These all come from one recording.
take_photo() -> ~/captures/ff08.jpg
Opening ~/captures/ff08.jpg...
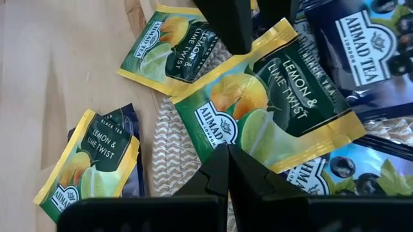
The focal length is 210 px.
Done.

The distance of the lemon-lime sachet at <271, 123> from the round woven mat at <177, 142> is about five centimetres.
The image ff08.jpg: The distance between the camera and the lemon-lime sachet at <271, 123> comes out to nine centimetres.
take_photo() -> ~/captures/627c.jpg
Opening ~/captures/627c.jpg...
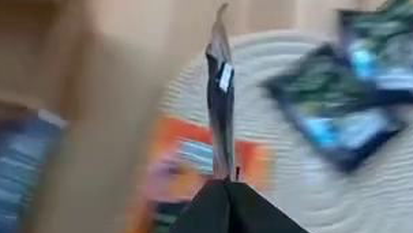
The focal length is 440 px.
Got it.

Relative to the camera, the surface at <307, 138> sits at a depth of twenty-seven centimetres.
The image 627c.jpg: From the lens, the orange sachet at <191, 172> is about twenty-four centimetres away.
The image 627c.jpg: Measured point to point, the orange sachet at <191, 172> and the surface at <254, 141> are five centimetres apart.
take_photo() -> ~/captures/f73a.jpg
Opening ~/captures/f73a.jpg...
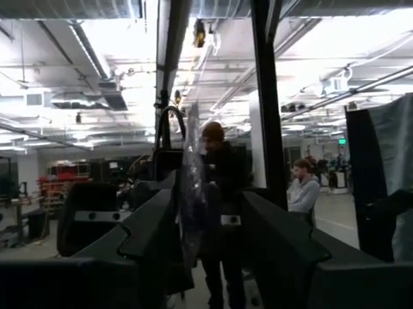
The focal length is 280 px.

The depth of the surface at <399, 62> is four hundred sixty-one centimetres.
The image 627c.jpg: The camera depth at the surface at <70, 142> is twenty-five centimetres.
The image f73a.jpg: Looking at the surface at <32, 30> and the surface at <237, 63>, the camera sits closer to the surface at <32, 30>.
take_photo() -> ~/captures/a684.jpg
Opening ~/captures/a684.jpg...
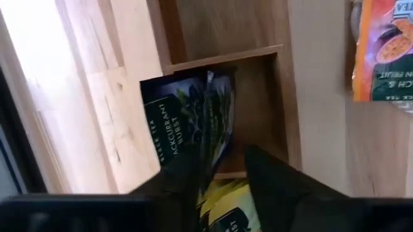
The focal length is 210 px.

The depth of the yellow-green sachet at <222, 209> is thirteen centimetres.
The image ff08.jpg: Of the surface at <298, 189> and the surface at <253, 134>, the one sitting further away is the surface at <253, 134>.
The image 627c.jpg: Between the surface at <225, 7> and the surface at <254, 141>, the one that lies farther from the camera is the surface at <225, 7>.
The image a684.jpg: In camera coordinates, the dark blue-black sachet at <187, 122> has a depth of twelve centimetres.
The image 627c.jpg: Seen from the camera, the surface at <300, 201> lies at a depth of twenty-five centimetres.
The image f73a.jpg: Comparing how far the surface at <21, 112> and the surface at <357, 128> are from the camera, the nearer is the surface at <357, 128>.
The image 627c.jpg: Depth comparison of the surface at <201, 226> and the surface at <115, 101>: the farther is the surface at <115, 101>.
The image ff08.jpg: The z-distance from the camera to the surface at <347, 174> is eight centimetres.
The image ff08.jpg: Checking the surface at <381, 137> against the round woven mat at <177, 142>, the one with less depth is the surface at <381, 137>.
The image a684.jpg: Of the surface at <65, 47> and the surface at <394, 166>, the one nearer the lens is the surface at <394, 166>.
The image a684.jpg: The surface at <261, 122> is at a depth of seventeen centimetres.
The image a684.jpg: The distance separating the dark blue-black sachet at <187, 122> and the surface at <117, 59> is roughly twelve centimetres.
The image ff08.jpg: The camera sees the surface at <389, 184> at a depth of eight centimetres.
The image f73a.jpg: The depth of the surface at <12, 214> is four hundred eighty-four centimetres.
